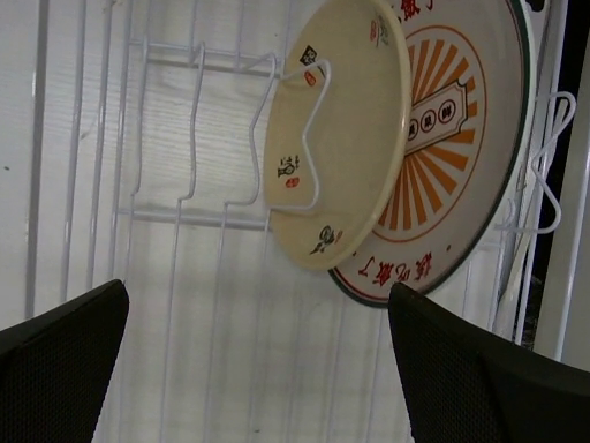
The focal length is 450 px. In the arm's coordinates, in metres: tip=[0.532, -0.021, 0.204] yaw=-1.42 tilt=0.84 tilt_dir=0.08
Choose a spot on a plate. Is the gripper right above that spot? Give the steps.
Plate: pixel (357, 134)
Going straight down, the gripper lands at: (249, 250)
Error right in the picture: about 0.054 m
Error up in the picture: about 0.069 m
Picture right, in the arm's axes = (cos(yaw), sin(yaw)) = (cos(-1.42), sin(-1.42)) = (0.150, -0.989)
Picture up, in the arm's axes = (-sin(yaw), cos(yaw)) = (0.989, 0.150)
Move = error right * picture right + error up * picture up = 0.054 * (0.150, -0.989) + 0.069 * (0.989, 0.150) = (0.076, -0.043) m
Target = tip + move = (0.532, -0.021) + (0.076, -0.043) = (0.608, -0.064) m
Length of the move = sqrt(0.076^2 + (-0.043)^2) = 0.087 m
Lined up (within 0.02 m)? 0.087 >= 0.02, so no
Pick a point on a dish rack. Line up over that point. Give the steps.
Dish rack: pixel (255, 385)
Going straight down, the gripper lands at: (249, 250)
Error right in the picture: about 0.005 m
Error up in the picture: about -0.103 m
Picture right, in the arm's axes = (cos(yaw), sin(yaw)) = (cos(-1.42), sin(-1.42)) = (0.150, -0.989)
Picture up, in the arm's axes = (-sin(yaw), cos(yaw)) = (0.989, 0.150)
Move = error right * picture right + error up * picture up = 0.005 * (0.150, -0.989) + (-0.103) * (0.989, 0.150) = (-0.101, -0.020) m
Target = tip + move = (0.532, -0.021) + (-0.101, -0.020) = (0.431, -0.041) m
Length of the move = sqrt((-0.101)^2 + (-0.020)^2) = 0.103 m
Lined up already (within 0.02 m)? 0.103 >= 0.02, so no
